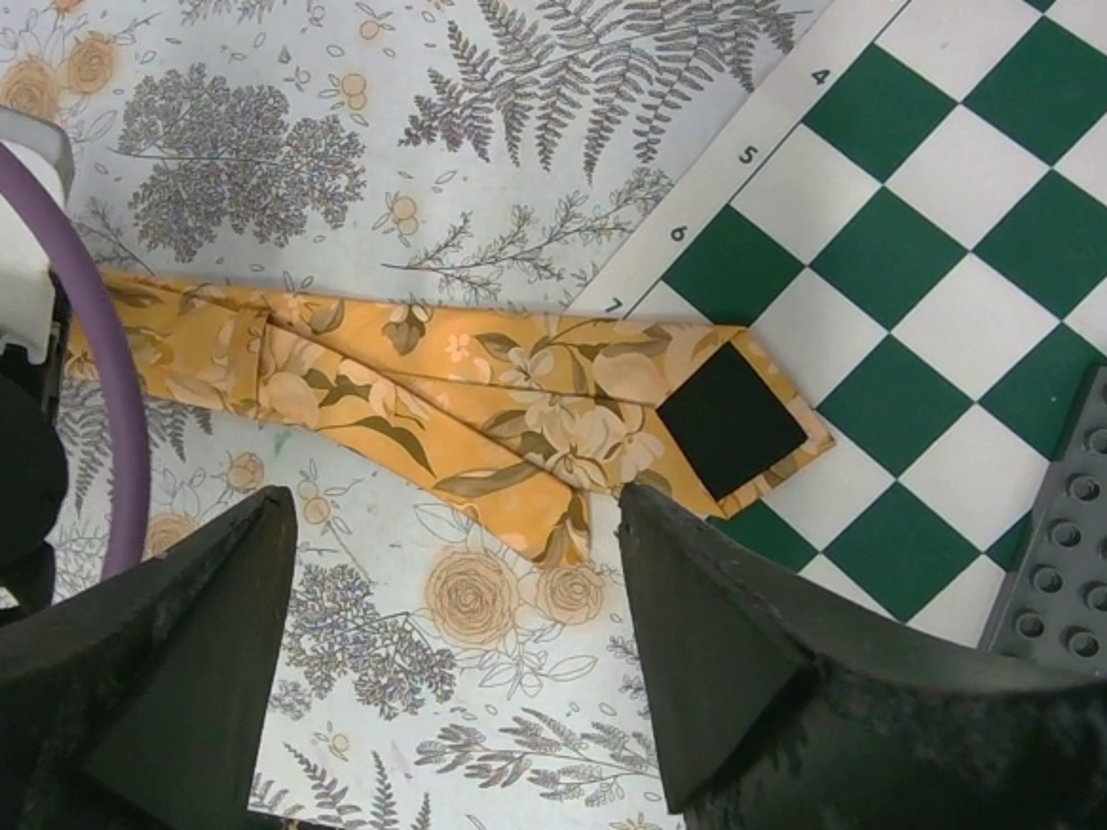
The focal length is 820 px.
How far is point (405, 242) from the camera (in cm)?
34.7
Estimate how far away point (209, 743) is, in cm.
10.1
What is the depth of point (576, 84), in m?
0.33
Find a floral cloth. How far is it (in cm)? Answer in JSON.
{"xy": [500, 403], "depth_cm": 33.0}
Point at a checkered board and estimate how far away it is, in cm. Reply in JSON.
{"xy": [963, 206], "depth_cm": 28.3}
